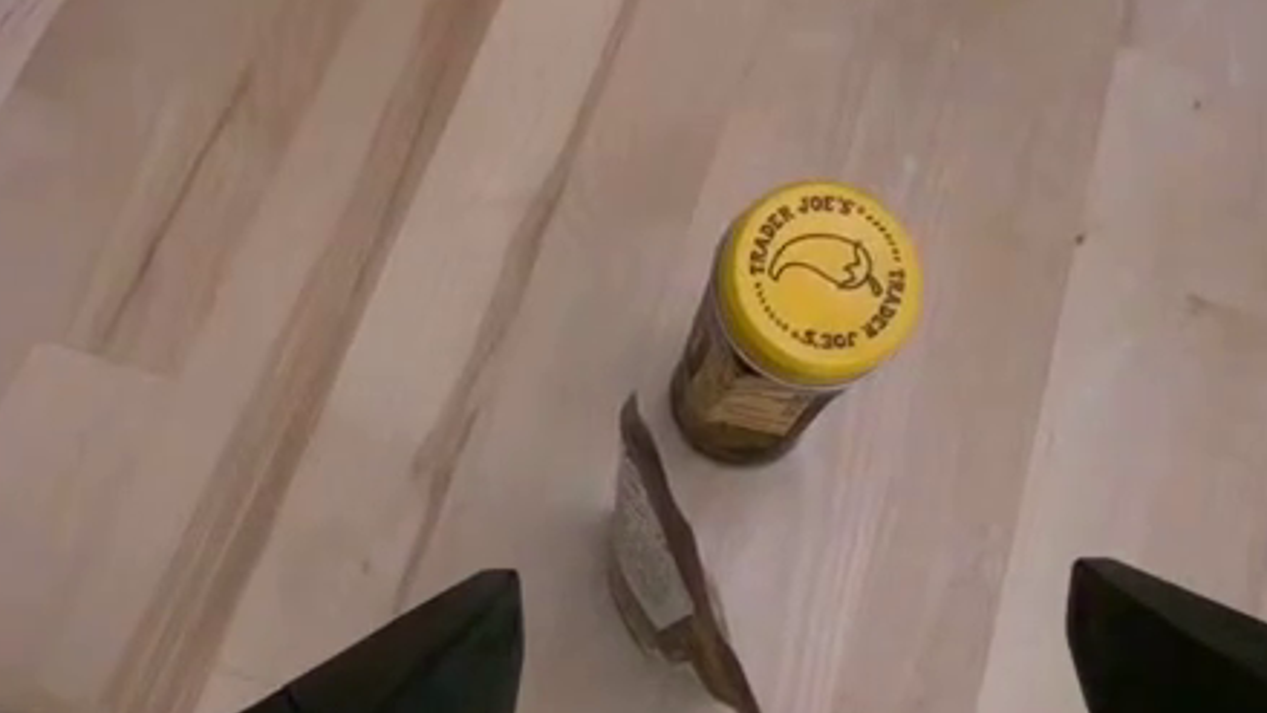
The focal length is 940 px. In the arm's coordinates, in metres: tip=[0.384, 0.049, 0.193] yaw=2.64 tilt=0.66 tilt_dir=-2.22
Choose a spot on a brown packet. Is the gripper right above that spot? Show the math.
Brown packet: pixel (656, 529)
Spot straight below the gripper: (690, 666)
Error right in the image: about -0.009 m
Error up in the image: about 0.028 m
Image right, in the arm's axes = (cos(yaw), sin(yaw)) = (cos(2.64), sin(2.64)) = (-0.877, 0.481)
Image up, in the arm's axes = (-sin(yaw), cos(yaw)) = (-0.481, -0.877)
Move = error right * image right + error up * image up = -0.009 * (-0.877, 0.481) + 0.028 * (-0.481, -0.877) = (-0.006, -0.029) m
Goal = tip + move = (0.384, 0.049) + (-0.006, -0.029) = (0.378, 0.020) m
Length of the move = sqrt((-0.006)^2 + (-0.029)^2) = 0.030 m
Lined up (within 0.02 m)? 0.030 >= 0.02, so no
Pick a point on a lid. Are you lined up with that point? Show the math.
Lid: pixel (818, 258)
Spot straight below the gripper: (690, 666)
Error right in the image: about 0.028 m
Error up in the image: about 0.093 m
Image right, in the arm's axes = (cos(yaw), sin(yaw)) = (cos(2.64), sin(2.64)) = (-0.877, 0.481)
Image up, in the arm's axes = (-sin(yaw), cos(yaw)) = (-0.481, -0.877)
Move = error right * image right + error up * image up = 0.028 * (-0.877, 0.481) + 0.093 * (-0.481, -0.877) = (-0.069, -0.068) m
Goal = tip + move = (0.384, 0.049) + (-0.069, -0.068) = (0.315, -0.019) m
Length of the move = sqrt((-0.069)^2 + (-0.068)^2) = 0.097 m
Lined up (within 0.02 m)? 0.097 >= 0.02, so no
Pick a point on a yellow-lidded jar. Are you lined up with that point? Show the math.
Yellow-lidded jar: pixel (803, 324)
Spot straight below the gripper: (690, 666)
Error right in the image: about 0.024 m
Error up in the image: about 0.076 m
Image right, in the arm's axes = (cos(yaw), sin(yaw)) = (cos(2.64), sin(2.64)) = (-0.877, 0.481)
Image up, in the arm's axes = (-sin(yaw), cos(yaw)) = (-0.481, -0.877)
Move = error right * image right + error up * image up = 0.024 * (-0.877, 0.481) + 0.076 * (-0.481, -0.877) = (-0.058, -0.055) m
Goal = tip + move = (0.384, 0.049) + (-0.058, -0.055) = (0.326, -0.006) m
Length of the move = sqrt((-0.058)^2 + (-0.055)^2) = 0.080 m
Lined up (within 0.02 m)? 0.080 >= 0.02, so no
